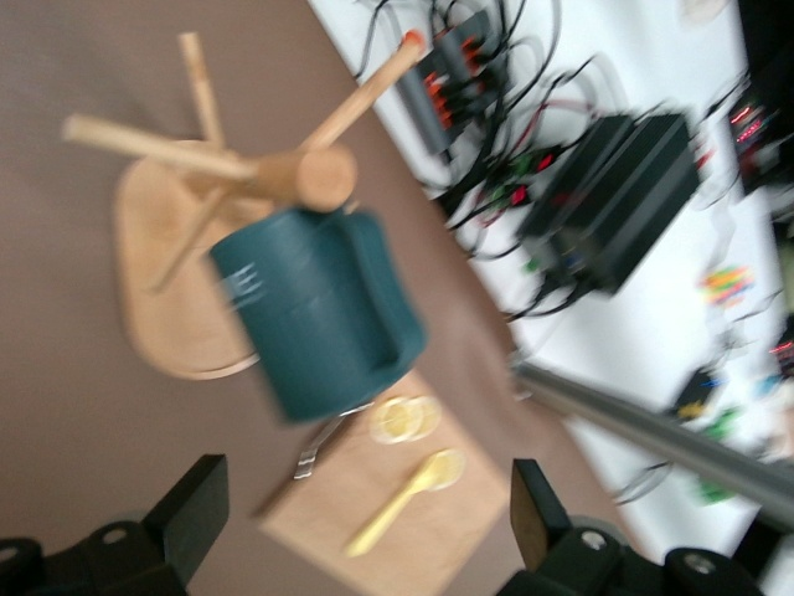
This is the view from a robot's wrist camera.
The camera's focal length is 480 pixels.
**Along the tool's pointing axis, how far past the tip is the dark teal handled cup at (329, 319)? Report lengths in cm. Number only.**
6.1

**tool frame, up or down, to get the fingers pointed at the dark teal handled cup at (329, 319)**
up

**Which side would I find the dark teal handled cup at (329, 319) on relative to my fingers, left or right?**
left

